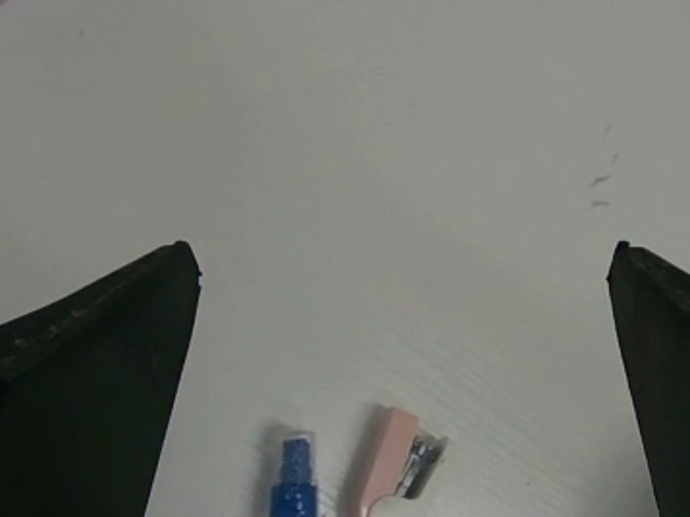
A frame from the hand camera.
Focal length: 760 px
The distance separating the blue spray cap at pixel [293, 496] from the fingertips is 0.254 m.
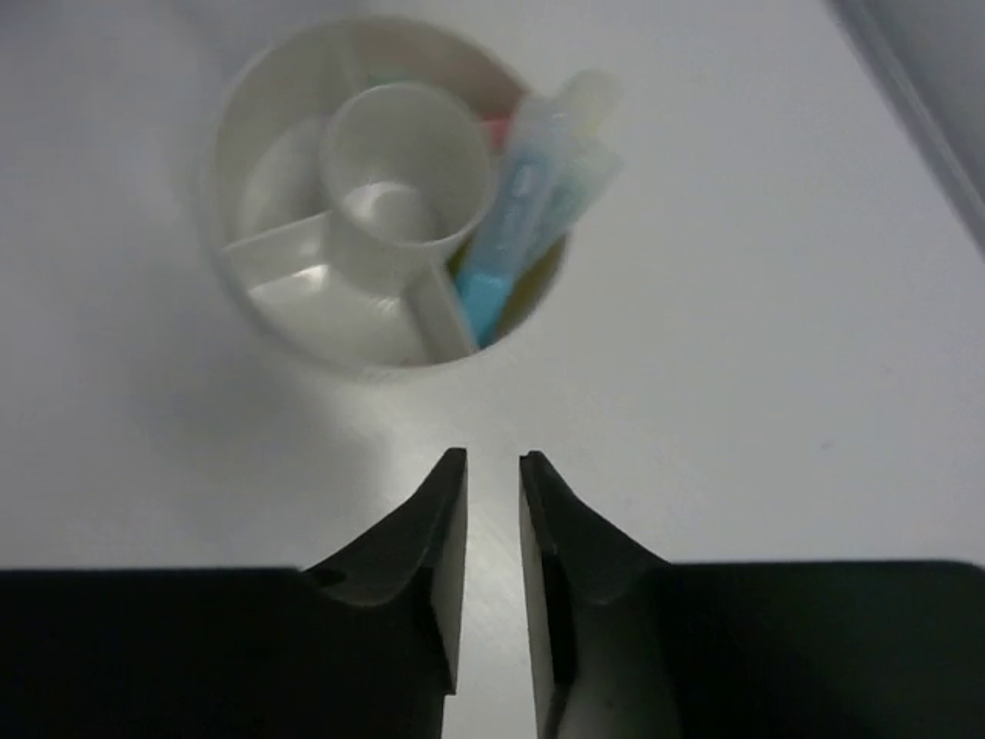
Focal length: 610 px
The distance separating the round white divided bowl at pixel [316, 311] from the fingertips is 0.192 m.
